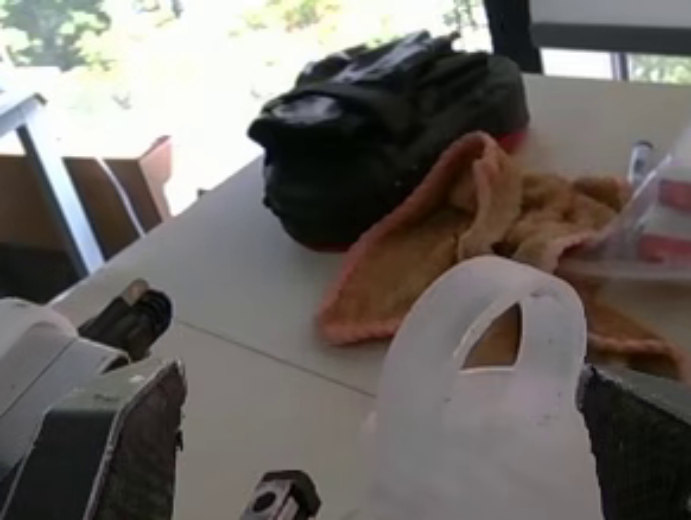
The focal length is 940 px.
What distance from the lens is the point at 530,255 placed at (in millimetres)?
519

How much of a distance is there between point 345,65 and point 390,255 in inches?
7.81

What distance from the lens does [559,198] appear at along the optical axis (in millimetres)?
597

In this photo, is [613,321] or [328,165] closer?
[613,321]

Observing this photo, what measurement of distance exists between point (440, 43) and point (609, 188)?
0.194 metres

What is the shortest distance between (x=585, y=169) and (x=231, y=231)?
27.0 centimetres

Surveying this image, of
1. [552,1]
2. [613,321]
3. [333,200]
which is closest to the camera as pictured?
[613,321]

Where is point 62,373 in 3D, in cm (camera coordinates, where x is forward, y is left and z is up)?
(15.6, 4.8, -2.0)

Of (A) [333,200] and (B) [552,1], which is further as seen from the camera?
(B) [552,1]

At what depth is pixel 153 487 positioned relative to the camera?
0.082 m

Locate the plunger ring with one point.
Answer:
[483, 409]

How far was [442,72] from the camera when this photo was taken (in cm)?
70.5

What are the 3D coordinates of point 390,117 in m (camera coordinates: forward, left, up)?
(0.653, -0.030, 0.096)

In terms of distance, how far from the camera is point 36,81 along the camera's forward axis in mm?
1493

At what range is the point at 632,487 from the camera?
89 mm

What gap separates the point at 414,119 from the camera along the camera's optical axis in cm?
66.4

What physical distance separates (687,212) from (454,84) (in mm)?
242

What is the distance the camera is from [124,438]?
0.076m
